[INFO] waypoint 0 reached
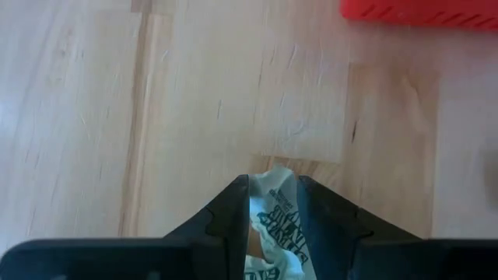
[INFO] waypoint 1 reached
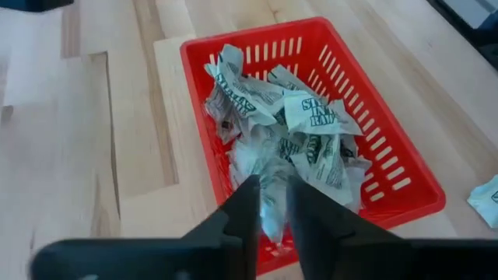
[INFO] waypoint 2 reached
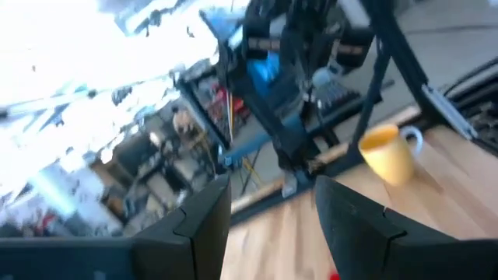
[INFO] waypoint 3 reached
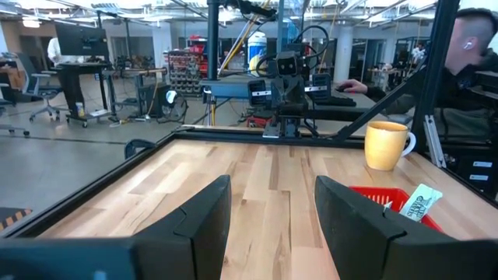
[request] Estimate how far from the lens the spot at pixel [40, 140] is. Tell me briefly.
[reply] I'd estimate 267.6 centimeters.
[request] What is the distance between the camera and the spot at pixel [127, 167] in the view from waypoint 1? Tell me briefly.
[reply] About 19.2 centimeters from the camera.
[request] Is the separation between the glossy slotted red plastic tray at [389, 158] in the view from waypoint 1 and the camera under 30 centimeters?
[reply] Yes
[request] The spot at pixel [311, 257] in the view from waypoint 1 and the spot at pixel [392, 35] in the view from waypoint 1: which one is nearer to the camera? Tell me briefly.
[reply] The spot at pixel [311, 257] in the view from waypoint 1.
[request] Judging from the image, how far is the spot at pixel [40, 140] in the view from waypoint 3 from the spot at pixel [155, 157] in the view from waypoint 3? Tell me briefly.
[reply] Looks like 297.7 centimeters.
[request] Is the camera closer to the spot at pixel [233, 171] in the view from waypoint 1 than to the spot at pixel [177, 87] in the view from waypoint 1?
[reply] Yes
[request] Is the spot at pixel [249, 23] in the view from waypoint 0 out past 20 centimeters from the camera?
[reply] No
